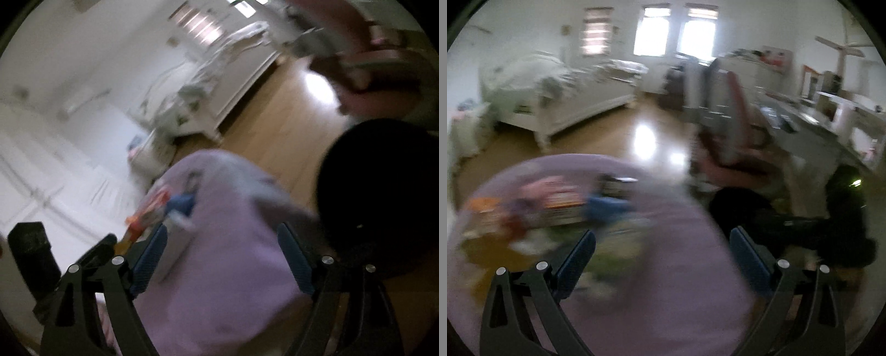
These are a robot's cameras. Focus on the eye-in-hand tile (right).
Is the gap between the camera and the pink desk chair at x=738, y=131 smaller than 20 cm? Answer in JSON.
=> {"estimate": false}
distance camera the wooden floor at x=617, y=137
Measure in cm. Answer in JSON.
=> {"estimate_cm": 165.3}
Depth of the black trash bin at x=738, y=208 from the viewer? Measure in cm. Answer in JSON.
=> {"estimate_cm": 50.3}
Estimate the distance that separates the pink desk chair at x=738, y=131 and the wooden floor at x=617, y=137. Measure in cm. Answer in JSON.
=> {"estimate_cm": 137.3}
